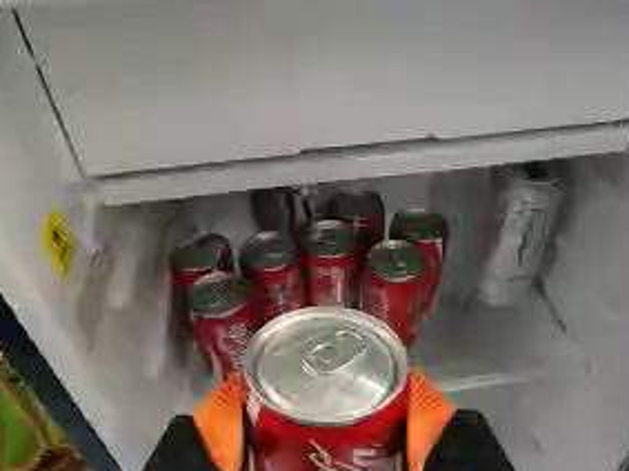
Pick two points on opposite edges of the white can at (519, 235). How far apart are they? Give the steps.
Real span ≈ 5.7 cm
Edges: (488, 230), (550, 240)
Apparent span = √((550 - 488)² + (240 - 230)²) = 63 px
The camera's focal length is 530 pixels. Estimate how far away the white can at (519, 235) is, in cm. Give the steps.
Distance from the camera = focal length × real span / apparent span = 530 × 5.7 / 63 = 48.0 cm
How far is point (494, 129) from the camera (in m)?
0.318
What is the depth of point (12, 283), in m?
0.253
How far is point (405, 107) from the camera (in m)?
0.297
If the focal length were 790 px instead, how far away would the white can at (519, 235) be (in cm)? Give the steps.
Distance from the camera = focal length × real span / apparent span = 790 × 5.7 / 63 = 71.5 cm
